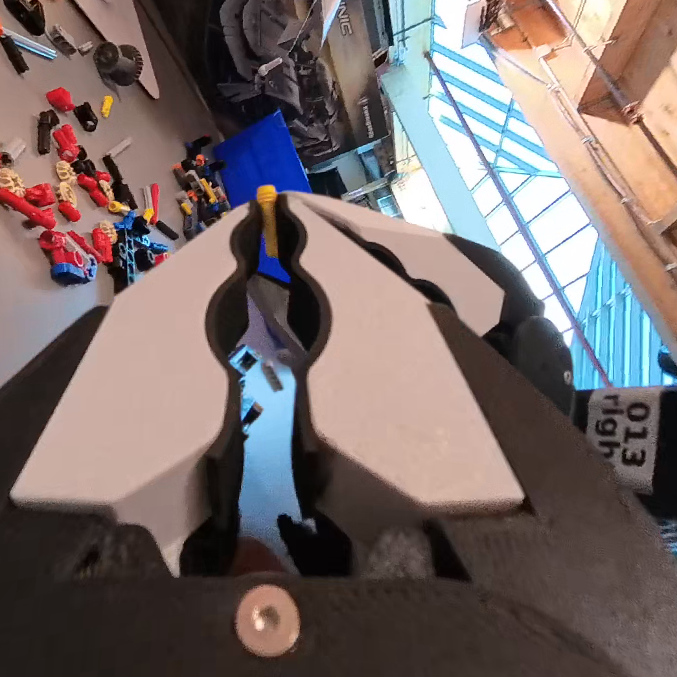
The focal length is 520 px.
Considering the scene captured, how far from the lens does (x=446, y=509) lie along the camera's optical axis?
0.069 meters

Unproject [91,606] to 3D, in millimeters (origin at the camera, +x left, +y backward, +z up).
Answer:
(24, -52, -25)

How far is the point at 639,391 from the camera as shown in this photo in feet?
0.715

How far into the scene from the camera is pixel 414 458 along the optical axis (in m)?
0.074

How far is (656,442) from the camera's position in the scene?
206 mm

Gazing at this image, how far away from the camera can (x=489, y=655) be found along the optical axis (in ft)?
0.178

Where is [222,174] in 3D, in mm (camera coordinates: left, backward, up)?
(155, -638, 218)

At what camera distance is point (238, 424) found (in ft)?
0.254

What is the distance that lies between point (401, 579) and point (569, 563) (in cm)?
2.0

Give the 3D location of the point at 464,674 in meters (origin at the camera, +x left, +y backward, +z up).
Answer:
(-0.010, -0.053, -0.028)

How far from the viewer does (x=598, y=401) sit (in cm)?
23.0

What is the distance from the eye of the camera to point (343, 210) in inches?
6.24

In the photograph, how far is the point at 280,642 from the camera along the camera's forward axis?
54 mm
